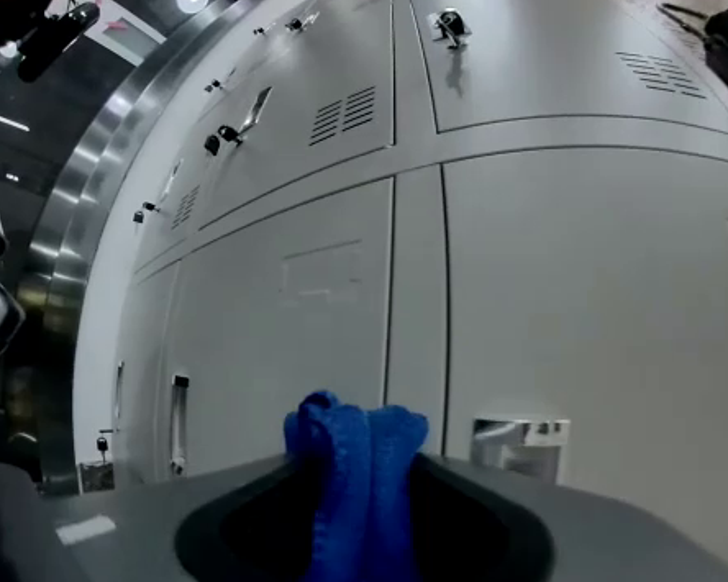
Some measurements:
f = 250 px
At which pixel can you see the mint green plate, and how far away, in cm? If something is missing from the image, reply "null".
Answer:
null
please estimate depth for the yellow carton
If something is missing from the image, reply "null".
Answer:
null
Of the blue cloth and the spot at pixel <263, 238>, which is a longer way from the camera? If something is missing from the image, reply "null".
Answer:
The spot at pixel <263, 238>
